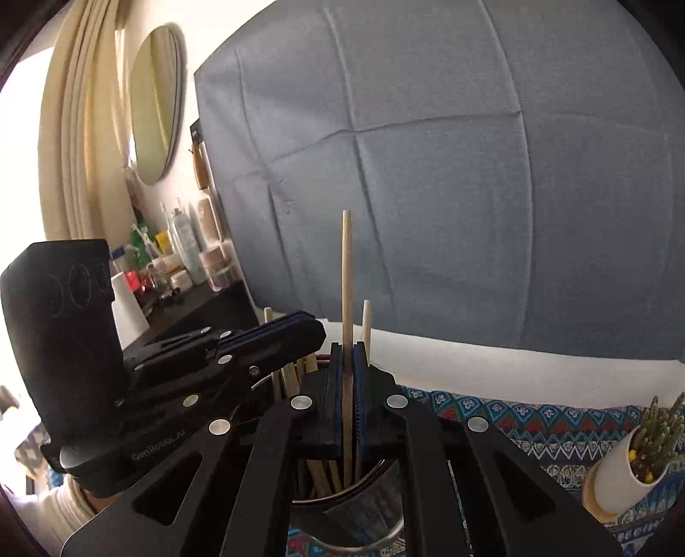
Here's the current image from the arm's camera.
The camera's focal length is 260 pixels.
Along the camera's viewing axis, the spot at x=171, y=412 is 7.3 cm out.
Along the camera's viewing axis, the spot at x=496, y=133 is 21.1 cm out.
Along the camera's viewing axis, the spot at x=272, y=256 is 51.3 cm out.
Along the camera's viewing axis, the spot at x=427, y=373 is 41.5 cm out.
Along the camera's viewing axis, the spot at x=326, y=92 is 29.1 cm out.
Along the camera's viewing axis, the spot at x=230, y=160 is 45.6 cm out.
